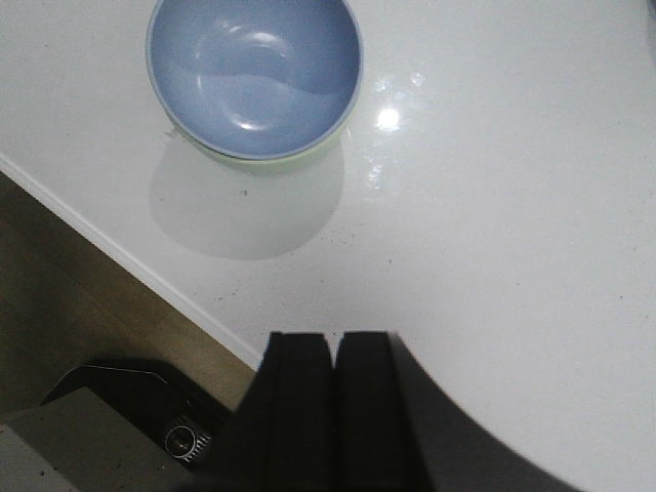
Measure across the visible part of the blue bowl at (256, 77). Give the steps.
Real size: about 13.4 cm
Opposite edges: (151, 80), (359, 80)
Apparent size = 359 - 151 = 208 px
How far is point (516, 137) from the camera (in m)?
0.398
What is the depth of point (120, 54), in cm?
41.3
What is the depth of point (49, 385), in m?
1.040
